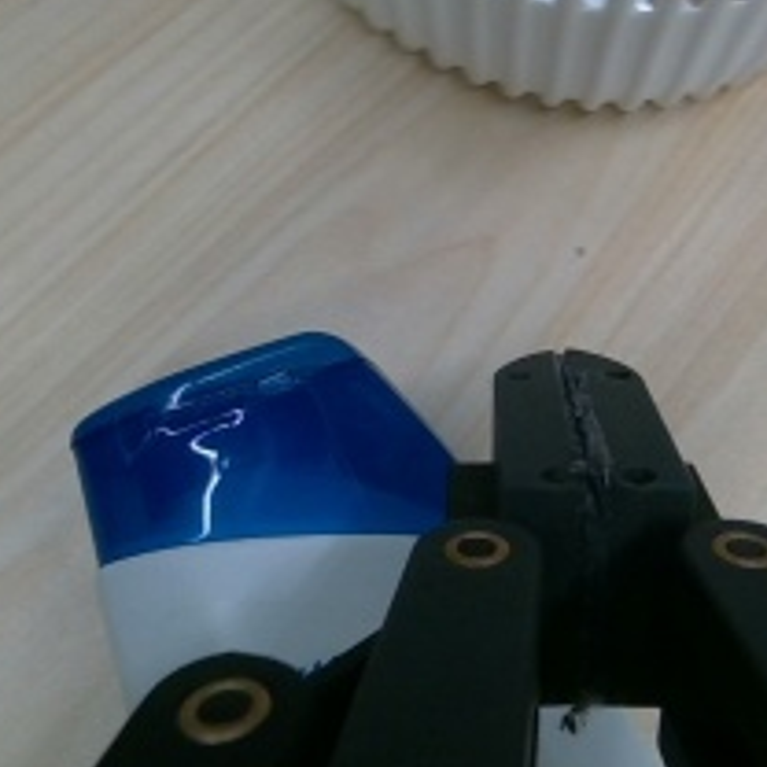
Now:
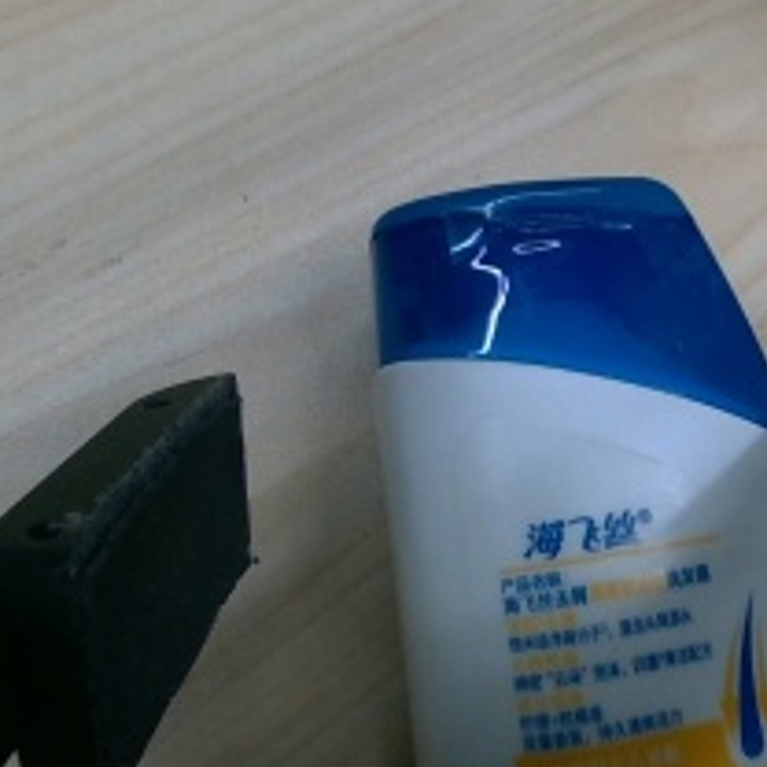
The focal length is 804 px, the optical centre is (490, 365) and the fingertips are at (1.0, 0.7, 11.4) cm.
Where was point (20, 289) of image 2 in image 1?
out of view
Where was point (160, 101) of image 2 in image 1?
out of view
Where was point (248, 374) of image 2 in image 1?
[5, 616]
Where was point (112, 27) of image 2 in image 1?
out of view
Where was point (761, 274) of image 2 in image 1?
[473, 370]
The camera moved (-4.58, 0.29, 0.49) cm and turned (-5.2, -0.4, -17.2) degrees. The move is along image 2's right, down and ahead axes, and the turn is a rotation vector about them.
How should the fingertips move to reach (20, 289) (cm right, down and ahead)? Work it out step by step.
In image 1: out of view, so can't triangulate
Depth by eye ~ 12.4 cm
Right of the camera = (x - centre x) * depth / focal length = (20 - 490) * 12.4 / 804 = -7.2 cm
Down from the camera = (y - centre y) * depth / focal length = (289 - 365) * 12.4 / 804 = -1.2 cm
From the fingertips = (right, down, depth) - fingertips = (-7.2, -1.2, 12.4) - (1.0, 0.7, 11.4) = (-8.2, -1.9, 1.0) cm
Between the fingers? no
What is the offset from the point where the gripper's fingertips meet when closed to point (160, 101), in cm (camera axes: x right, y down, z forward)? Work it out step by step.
In image 1: out of view, so can't triangulate
Depth by eye ~ 13.1 cm
Right of the camera = (x - centre x) * depth / focal length = (160 - 490) * 13.1 / 804 = -5.4 cm
Down from the camera = (y - centre y) * depth / focal length = (101 - 365) * 13.1 / 804 = -4.3 cm
From the fingertips = (right, down, depth) - fingertips = (-5.4, -4.3, 13.1) - (1.0, 0.7, 11.4) = (-6.4, -5.0, 1.7) cm
Between the fingers? no
